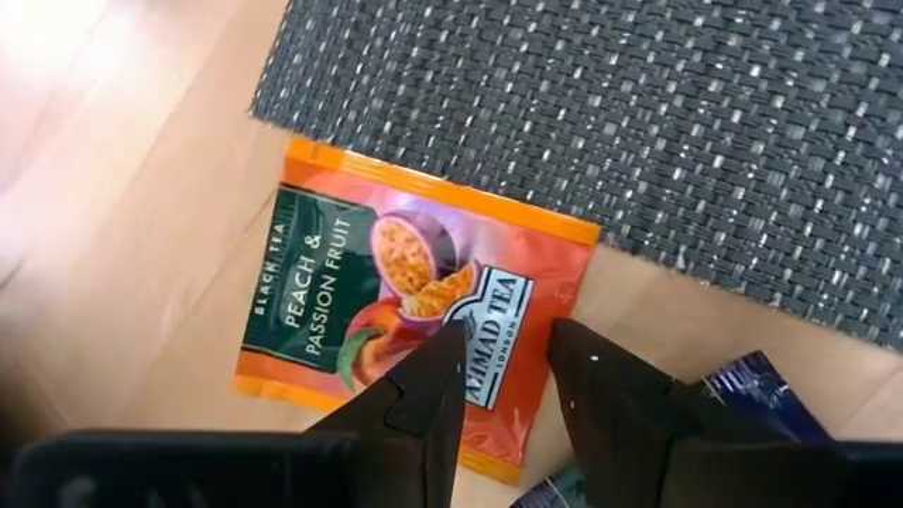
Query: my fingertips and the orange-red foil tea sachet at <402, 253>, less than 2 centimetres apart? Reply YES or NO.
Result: NO.
